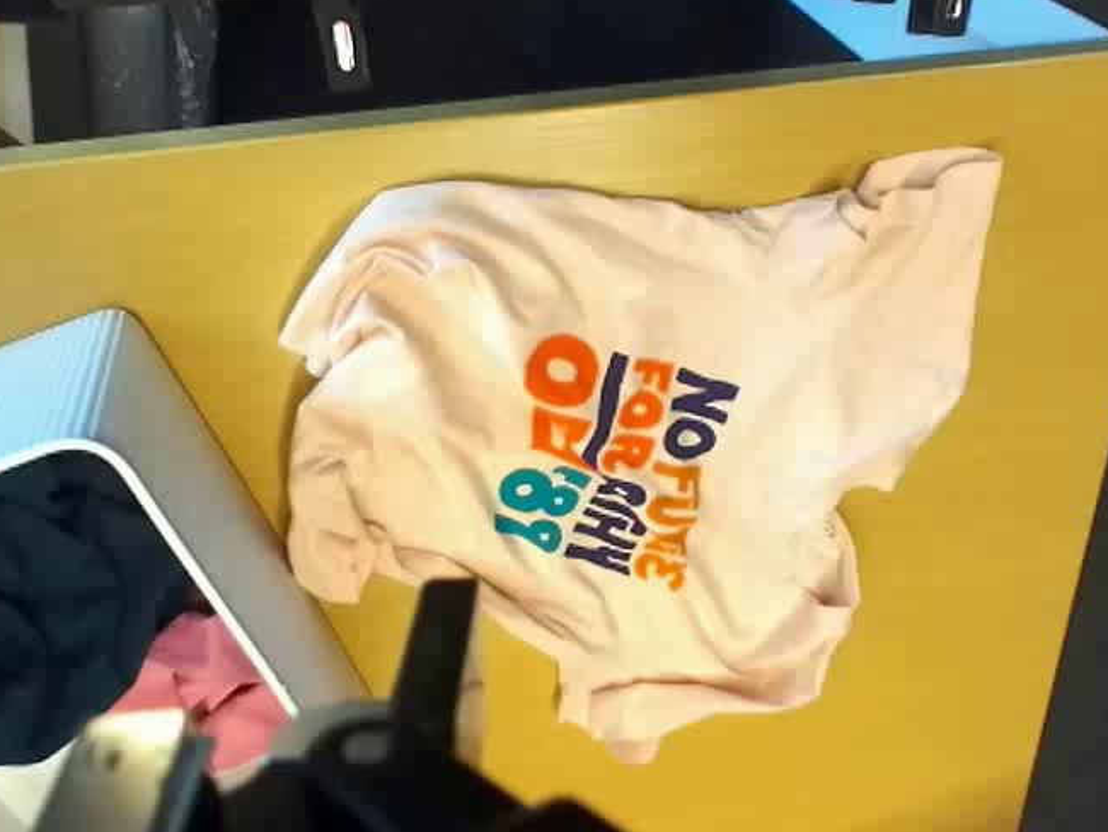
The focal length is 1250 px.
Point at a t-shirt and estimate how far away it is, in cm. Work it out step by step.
Pixel: (624, 374)
Edges: (290, 487), (917, 446)
Apparent span = √((917 - 290)² + (487 - 446)²) = 628 px
True span ≈ 40.8 cm
Distance = focal length × true span / apparent span = 1250 × 40.8 / 628 = 81.2 cm
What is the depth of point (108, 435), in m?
0.583
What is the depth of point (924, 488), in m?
0.879
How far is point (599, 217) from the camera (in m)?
0.712
